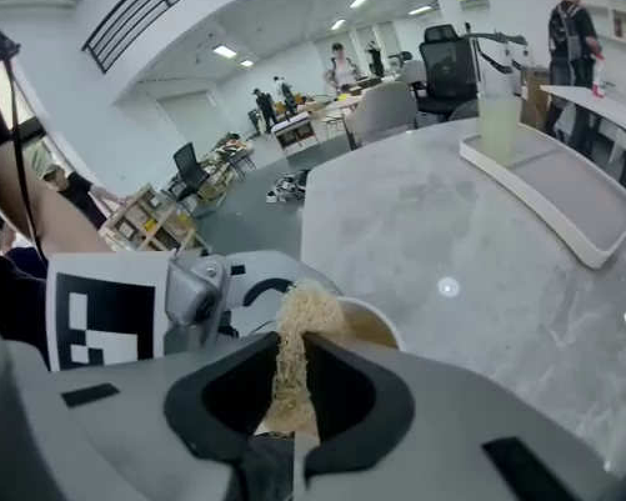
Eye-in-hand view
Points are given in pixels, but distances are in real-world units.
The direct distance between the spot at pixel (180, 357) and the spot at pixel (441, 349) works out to twenty-one centimetres.
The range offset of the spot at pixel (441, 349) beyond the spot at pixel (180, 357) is nine centimetres.
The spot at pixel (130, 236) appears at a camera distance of one hundred five centimetres.
